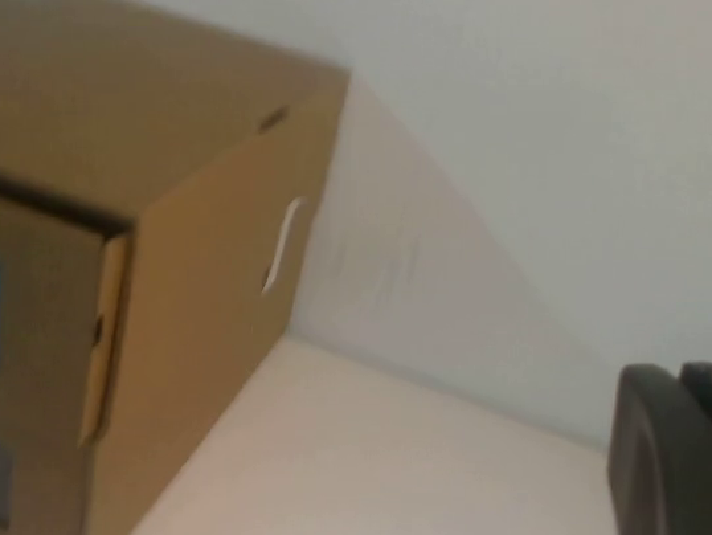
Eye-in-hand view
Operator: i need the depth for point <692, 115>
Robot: 59.5cm
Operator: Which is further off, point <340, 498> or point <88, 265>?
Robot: point <340, 498>
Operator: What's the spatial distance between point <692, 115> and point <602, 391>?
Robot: 25.9cm
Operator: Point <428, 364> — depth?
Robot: 76.3cm
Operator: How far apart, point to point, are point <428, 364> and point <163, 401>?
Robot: 34.1cm
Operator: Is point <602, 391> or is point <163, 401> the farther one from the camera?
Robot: point <602, 391>
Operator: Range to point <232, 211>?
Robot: 46.7cm
